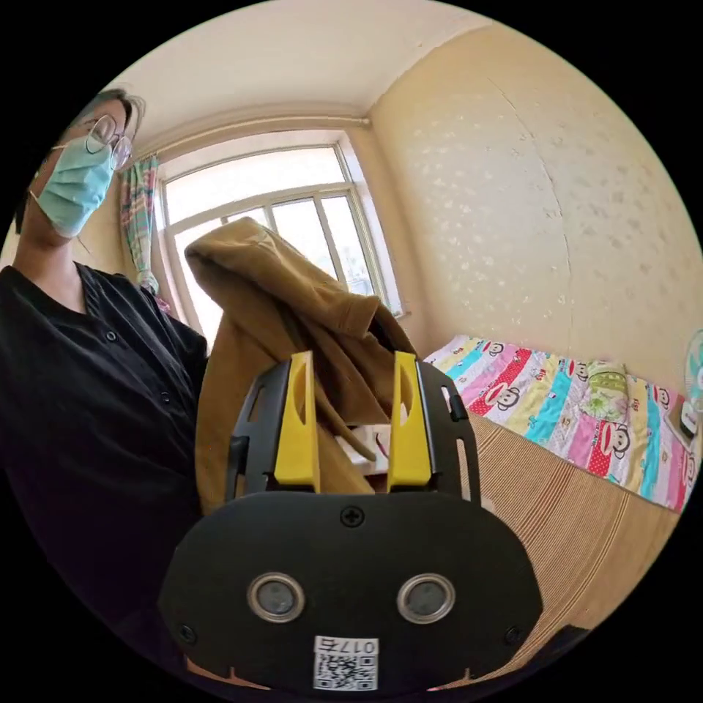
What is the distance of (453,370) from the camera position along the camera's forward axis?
1.339 meters

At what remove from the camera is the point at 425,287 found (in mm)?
1936

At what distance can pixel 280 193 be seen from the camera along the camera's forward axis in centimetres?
140.2

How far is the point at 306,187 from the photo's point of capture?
4.844 feet

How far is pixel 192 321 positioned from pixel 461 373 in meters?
2.074

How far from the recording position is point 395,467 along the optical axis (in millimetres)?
62

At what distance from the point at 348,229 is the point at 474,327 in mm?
1515

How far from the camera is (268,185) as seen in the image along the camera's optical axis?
1361 millimetres

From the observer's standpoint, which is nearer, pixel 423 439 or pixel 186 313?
pixel 423 439

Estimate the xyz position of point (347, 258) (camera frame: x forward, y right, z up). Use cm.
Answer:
(186.5, -2.4, 96.8)

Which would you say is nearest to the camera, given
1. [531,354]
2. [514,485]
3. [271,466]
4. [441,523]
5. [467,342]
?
[441,523]

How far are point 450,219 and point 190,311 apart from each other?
2248 mm

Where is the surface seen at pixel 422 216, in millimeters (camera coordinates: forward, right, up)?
(1554, 663, 1292)

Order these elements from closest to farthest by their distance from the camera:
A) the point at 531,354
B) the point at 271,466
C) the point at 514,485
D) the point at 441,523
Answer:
the point at 441,523
the point at 271,466
the point at 514,485
the point at 531,354

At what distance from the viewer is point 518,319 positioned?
122.1cm

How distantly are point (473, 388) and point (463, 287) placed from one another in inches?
37.12

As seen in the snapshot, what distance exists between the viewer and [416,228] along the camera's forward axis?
167.4 cm

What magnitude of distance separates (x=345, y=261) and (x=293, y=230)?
0.574 m

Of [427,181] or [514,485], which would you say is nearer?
[514,485]

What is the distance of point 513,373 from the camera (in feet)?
3.515

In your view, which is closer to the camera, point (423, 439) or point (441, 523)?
point (441, 523)

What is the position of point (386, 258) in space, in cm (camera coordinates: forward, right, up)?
(183.8, 35.3, 95.5)

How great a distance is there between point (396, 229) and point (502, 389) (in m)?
1.680
